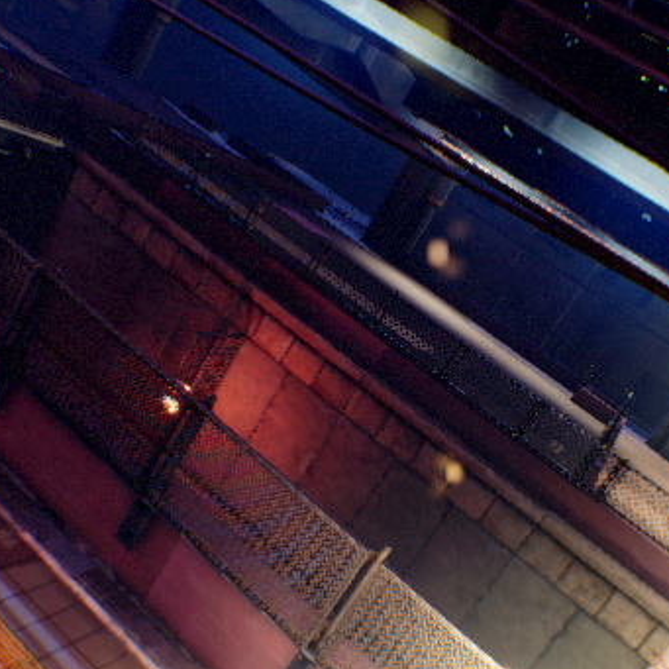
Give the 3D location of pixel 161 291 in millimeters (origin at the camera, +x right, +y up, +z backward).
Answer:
(-5048, 1237, -20797)

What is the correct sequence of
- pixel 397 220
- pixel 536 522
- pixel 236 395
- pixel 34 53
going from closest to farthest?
pixel 536 522
pixel 236 395
pixel 34 53
pixel 397 220

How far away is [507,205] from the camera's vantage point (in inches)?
116

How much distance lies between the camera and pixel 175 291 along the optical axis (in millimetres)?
20551

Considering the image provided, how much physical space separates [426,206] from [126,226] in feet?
74.1

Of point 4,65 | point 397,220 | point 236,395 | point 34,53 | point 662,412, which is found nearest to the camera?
point 236,395

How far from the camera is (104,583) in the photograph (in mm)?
6767

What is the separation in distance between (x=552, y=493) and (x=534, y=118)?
954 centimetres

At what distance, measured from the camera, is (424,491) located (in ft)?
53.8

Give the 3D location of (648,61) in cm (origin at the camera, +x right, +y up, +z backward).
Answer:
(503, 433, -955)

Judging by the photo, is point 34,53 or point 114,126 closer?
point 114,126

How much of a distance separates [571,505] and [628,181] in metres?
8.11

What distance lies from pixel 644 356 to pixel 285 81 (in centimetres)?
4532

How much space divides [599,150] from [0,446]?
13.8 metres

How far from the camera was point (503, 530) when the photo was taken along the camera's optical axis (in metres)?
15.3

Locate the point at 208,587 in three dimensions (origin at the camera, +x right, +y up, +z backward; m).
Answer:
(-1.18, -2.53, -6.39)

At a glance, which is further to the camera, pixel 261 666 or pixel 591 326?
pixel 591 326

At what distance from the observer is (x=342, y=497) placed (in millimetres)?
17612

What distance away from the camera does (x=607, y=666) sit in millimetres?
13958

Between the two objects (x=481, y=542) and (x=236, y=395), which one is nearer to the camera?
(x=481, y=542)

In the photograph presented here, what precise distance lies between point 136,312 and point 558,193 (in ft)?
56.5

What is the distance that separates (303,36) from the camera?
2298cm

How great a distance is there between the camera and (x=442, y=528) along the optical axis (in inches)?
635
